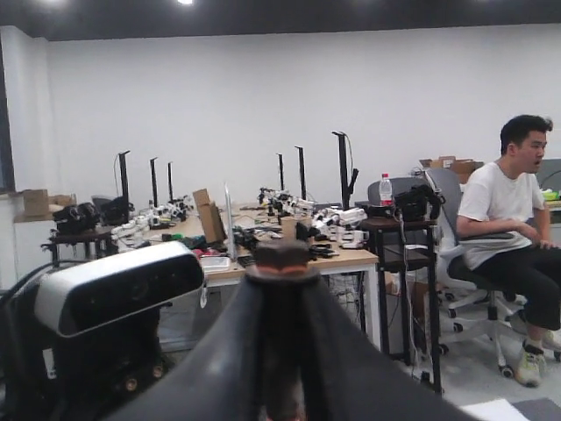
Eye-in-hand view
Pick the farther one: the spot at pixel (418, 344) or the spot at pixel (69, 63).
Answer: Ranking the spot at pixel (418, 344) and the spot at pixel (69, 63) by depth, the farther comes out as the spot at pixel (69, 63).
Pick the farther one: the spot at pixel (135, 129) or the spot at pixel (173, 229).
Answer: Ranking the spot at pixel (135, 129) and the spot at pixel (173, 229) by depth, the farther comes out as the spot at pixel (135, 129).
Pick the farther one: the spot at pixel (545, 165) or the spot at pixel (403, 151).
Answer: Ranking the spot at pixel (545, 165) and the spot at pixel (403, 151) by depth, the farther comes out as the spot at pixel (403, 151).
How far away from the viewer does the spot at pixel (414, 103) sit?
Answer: The estimated depth of the spot at pixel (414, 103) from the camera is 15.0 ft.
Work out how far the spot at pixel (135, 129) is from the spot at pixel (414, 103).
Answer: The direct distance between the spot at pixel (135, 129) and the spot at pixel (414, 103) works out to 9.7 ft.
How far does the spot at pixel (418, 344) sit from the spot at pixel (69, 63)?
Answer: The direct distance between the spot at pixel (69, 63) and the spot at pixel (418, 344) works out to 14.0 ft.
